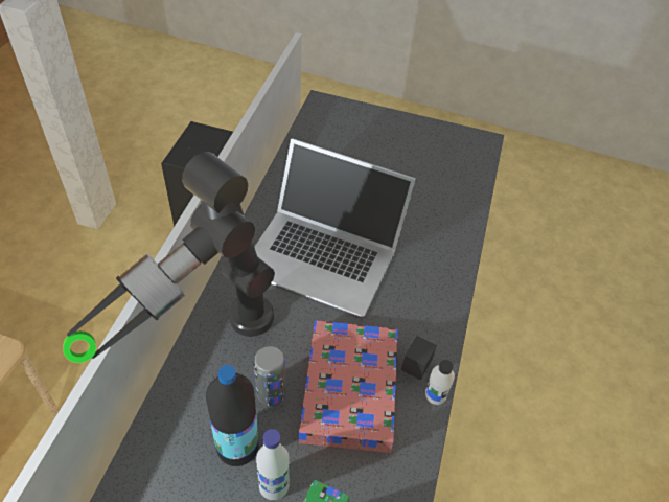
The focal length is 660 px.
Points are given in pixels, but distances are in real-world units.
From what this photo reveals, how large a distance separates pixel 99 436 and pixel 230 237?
1.773 feet

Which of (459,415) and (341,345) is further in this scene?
(459,415)

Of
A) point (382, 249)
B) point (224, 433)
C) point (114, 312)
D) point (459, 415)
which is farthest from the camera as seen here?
point (114, 312)

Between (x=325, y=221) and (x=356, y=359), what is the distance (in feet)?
1.46

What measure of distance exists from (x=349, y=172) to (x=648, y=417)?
162.4 centimetres

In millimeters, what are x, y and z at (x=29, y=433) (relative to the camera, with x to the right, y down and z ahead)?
(-1057, 633, 2313)

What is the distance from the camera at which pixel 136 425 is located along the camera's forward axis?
55.36 inches

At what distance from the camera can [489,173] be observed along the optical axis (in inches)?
77.62

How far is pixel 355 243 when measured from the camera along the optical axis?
1.75 m

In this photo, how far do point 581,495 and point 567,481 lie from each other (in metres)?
0.06

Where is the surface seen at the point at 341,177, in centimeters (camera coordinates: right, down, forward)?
(1.8, -19.2, 170.8)

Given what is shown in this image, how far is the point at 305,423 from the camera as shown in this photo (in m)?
1.37

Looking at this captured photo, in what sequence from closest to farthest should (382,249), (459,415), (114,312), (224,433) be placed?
(224,433) → (382,249) → (459,415) → (114,312)

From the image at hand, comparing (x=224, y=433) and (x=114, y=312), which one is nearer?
(x=224, y=433)

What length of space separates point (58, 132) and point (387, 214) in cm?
147.2

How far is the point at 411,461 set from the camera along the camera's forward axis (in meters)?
1.38

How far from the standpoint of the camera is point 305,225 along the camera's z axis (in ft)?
5.84

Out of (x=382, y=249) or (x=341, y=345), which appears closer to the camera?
(x=341, y=345)

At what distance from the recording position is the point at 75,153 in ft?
8.53

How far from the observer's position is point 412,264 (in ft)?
5.67

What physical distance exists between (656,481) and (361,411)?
1503mm

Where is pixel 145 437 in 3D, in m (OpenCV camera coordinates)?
(-0.395, 0.392, 1.389)

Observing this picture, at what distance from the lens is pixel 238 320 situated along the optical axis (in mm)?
1546
